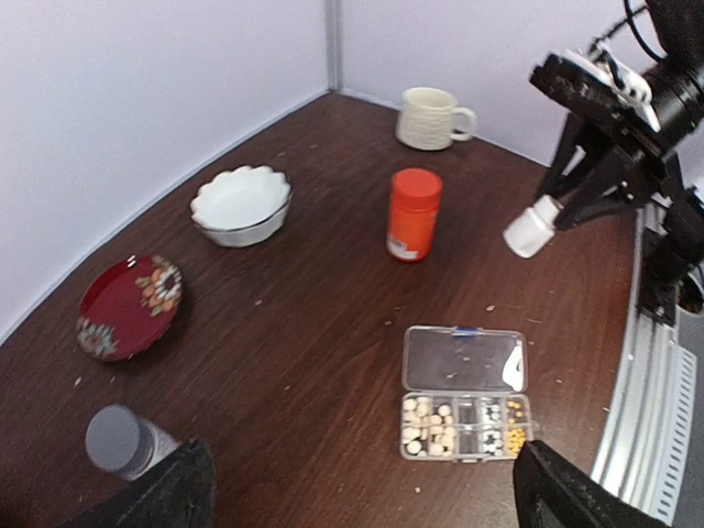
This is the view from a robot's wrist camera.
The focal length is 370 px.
Question: Express the location of the mug relative to the camera as a 3D vector in mm, with the axes being x right, y up, z backward.
Answer: 107, 262, -576

